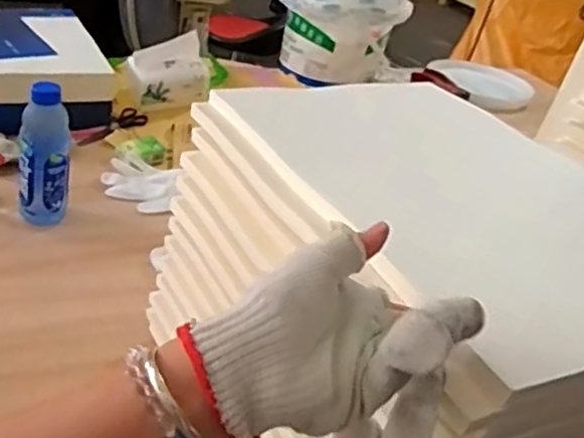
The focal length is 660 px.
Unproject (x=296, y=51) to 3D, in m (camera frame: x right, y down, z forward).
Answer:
(0.001, -0.359, 1.452)

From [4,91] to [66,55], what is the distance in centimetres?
16.6

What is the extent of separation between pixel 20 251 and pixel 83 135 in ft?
1.11

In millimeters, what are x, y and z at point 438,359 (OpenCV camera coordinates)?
(60, 60, 303)

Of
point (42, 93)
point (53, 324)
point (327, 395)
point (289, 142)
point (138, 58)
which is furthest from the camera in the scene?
point (138, 58)

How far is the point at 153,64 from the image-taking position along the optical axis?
1.21 meters

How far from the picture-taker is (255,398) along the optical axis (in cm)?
30.8

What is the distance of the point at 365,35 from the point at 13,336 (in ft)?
3.22

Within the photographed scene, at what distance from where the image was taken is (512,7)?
2.43 m

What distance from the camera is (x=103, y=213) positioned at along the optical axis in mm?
956

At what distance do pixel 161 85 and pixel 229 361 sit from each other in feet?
3.19

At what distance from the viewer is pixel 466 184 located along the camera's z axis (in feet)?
1.90

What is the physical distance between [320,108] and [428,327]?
33.6 centimetres

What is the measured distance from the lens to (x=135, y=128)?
117.8cm

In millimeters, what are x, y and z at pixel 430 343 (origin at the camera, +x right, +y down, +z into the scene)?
(57, 54, 305)

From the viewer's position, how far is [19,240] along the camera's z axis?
0.85 meters

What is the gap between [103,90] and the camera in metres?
1.12

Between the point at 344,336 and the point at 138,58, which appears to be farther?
the point at 138,58

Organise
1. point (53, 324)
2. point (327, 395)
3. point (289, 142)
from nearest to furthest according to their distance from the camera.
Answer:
point (327, 395)
point (289, 142)
point (53, 324)

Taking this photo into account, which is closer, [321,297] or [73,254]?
[321,297]

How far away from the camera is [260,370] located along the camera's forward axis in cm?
30.9

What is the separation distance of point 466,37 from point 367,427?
2.47 metres

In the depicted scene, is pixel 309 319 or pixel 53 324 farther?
pixel 53 324
